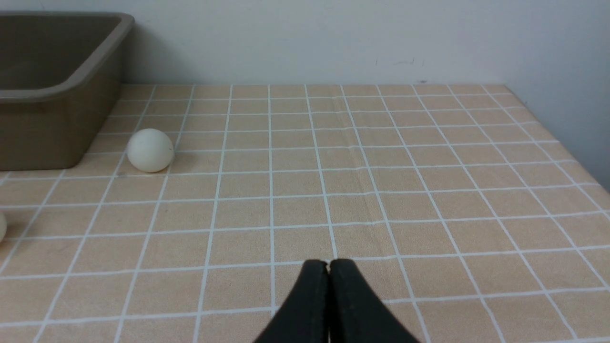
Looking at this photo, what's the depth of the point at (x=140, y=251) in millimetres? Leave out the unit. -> 332
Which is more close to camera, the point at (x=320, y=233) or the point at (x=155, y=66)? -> point at (x=320, y=233)
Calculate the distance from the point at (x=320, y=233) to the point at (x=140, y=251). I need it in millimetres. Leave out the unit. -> 139
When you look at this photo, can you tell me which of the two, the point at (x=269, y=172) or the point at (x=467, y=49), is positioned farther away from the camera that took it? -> point at (x=467, y=49)
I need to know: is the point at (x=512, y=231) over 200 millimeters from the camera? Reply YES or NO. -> YES
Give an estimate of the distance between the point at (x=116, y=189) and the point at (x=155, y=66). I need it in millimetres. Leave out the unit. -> 226
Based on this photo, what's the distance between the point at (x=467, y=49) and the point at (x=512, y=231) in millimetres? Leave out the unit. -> 285
